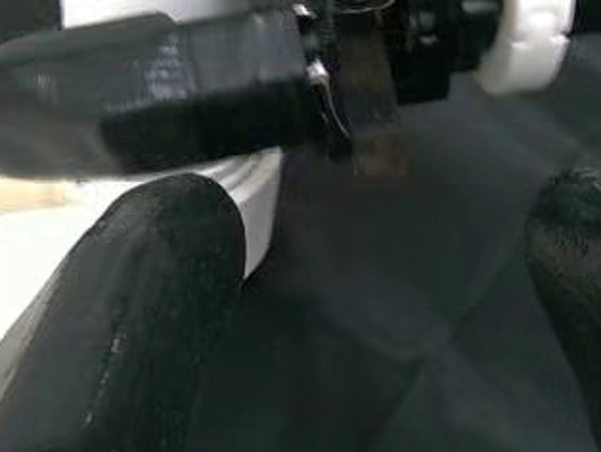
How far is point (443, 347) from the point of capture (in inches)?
8.11

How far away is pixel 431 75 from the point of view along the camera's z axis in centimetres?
13.0

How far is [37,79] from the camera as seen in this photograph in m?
0.114

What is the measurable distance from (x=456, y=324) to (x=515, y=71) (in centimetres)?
10.0

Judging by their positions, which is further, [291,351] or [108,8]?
[291,351]

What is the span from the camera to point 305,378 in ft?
0.659

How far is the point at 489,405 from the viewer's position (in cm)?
19.5

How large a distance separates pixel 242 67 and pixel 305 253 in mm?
115

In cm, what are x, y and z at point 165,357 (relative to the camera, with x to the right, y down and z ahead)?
(-1.2, 1.2, 7.1)

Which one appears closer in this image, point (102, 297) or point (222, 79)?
point (102, 297)

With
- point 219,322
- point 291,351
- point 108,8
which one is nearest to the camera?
point 219,322

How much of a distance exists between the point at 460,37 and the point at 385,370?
10.3 cm

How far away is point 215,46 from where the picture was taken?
4.51 inches

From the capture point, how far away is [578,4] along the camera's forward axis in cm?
12.9

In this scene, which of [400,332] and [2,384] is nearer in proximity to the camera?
[2,384]

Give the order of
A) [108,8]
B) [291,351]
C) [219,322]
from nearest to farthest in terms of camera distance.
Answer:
[219,322]
[108,8]
[291,351]

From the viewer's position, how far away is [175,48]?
11.4 centimetres

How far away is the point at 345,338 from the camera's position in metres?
0.209

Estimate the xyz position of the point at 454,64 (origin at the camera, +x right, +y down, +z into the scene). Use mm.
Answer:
(26, -27, 128)

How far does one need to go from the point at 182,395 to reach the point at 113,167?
55 millimetres

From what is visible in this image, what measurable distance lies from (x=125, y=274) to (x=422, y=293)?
0.499ft

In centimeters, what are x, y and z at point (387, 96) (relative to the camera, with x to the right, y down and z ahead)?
(1.3, -2.0, 11.7)
